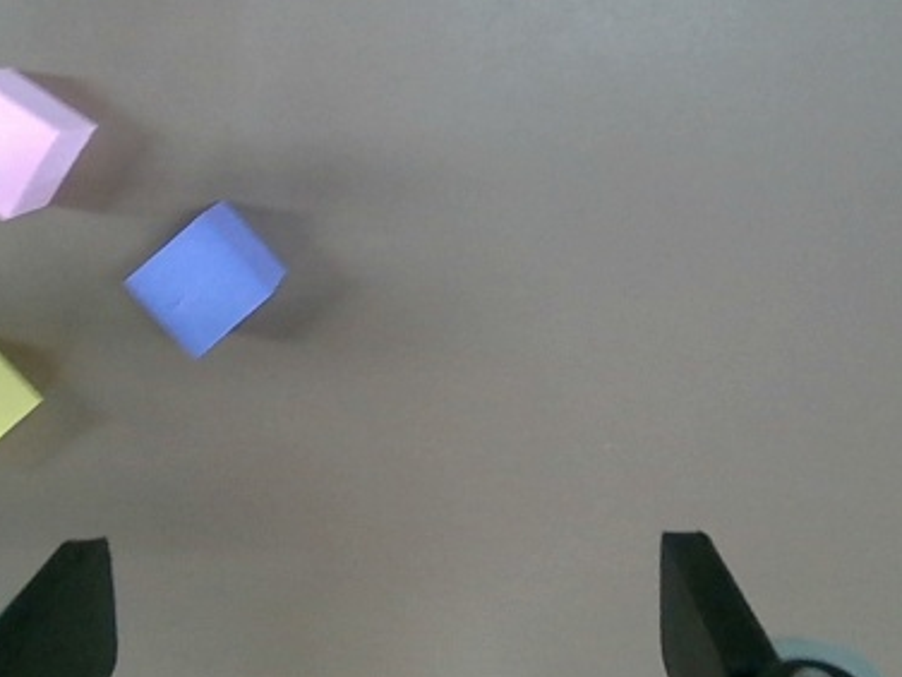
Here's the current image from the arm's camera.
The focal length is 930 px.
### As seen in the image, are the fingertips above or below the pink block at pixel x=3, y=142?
below

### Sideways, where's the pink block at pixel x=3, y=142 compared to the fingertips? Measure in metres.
left: 0.231 metres

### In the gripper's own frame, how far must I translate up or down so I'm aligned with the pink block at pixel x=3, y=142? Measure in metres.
up: 0.058 metres

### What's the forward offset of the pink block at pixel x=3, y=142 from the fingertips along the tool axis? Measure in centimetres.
about 35.6 centimetres

